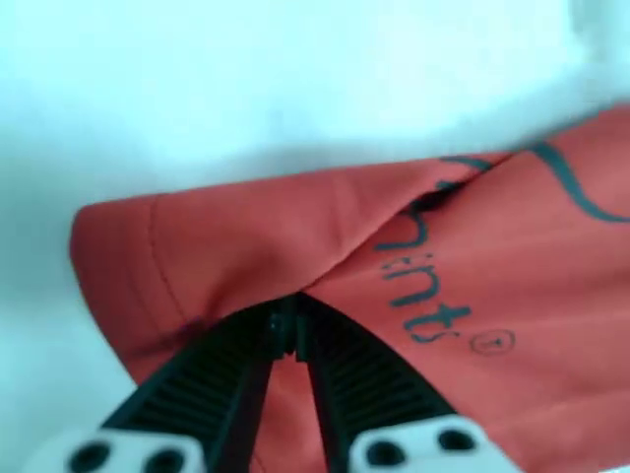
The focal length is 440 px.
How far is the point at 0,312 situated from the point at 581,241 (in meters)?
0.160

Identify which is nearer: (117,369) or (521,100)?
(521,100)

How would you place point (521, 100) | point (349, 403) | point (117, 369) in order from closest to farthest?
point (349, 403) → point (521, 100) → point (117, 369)

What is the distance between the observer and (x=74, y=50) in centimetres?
9.2

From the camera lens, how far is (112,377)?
0.447ft

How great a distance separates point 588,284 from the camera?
13.1 centimetres

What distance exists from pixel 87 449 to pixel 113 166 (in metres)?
0.062

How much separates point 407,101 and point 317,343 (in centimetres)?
6.1

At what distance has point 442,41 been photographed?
0.328 ft

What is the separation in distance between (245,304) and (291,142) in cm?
4.6

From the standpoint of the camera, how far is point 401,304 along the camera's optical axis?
0.430 ft

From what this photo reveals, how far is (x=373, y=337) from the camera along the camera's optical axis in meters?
0.107

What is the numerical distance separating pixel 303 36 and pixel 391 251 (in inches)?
2.29

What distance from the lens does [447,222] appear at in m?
0.119

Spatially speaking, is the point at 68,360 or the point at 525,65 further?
the point at 68,360

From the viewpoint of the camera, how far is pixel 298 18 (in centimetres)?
9.4

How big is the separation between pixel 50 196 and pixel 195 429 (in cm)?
6.6

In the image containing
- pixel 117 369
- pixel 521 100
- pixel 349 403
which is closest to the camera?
pixel 349 403

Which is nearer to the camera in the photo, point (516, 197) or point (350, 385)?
point (350, 385)

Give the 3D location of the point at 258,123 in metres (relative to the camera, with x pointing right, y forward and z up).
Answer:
(-0.013, 0.104, 0.026)

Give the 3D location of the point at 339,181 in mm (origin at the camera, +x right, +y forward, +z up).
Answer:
(6, 112, 14)

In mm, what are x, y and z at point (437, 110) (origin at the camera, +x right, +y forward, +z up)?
(30, 108, 30)

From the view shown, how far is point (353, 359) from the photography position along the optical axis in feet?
0.325
